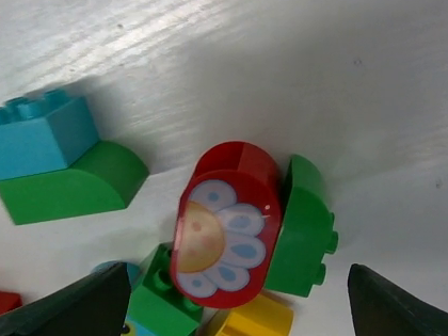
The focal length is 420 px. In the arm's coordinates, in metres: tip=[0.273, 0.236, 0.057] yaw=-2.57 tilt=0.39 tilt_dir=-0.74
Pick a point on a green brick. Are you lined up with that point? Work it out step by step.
Green brick: pixel (303, 232)
Spot straight below the gripper: (242, 254)
Offset right in the picture: about 0.023 m
Offset up in the picture: about 0.011 m
Picture right, in the arm's axes = (cos(yaw), sin(yaw)) = (cos(-2.57), sin(-2.57)) = (-0.841, -0.541)
Picture up, in the arm's axes = (-sin(yaw), cos(yaw)) = (0.541, -0.841)
Move = offset right * picture right + offset up * picture up = 0.023 * (-0.841, -0.541) + 0.011 * (0.541, -0.841) = (-0.013, -0.022) m
New position = tip + move = (0.273, 0.236) + (-0.013, -0.022) = (0.260, 0.214) m
Length of the move = sqrt((-0.013)^2 + (-0.022)^2) = 0.026 m
Lined up (within 0.02 m)? 0.026 >= 0.02, so no
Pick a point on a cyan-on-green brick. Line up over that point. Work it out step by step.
Cyan-on-green brick: pixel (51, 165)
Spot straight below the gripper: (242, 254)
Offset right in the picture: about -0.068 m
Offset up in the picture: about 0.035 m
Picture right, in the arm's axes = (cos(yaw), sin(yaw)) = (cos(-2.57), sin(-2.57)) = (-0.841, -0.541)
Picture up, in the arm's axes = (-sin(yaw), cos(yaw)) = (0.541, -0.841)
Move = offset right * picture right + offset up * picture up = -0.068 * (-0.841, -0.541) + 0.035 * (0.541, -0.841) = (0.076, 0.007) m
New position = tip + move = (0.273, 0.236) + (0.076, 0.007) = (0.349, 0.243) m
Length of the move = sqrt(0.076^2 + 0.007^2) = 0.076 m
Lined up before moving (within 0.02 m)? 0.076 >= 0.02, so no
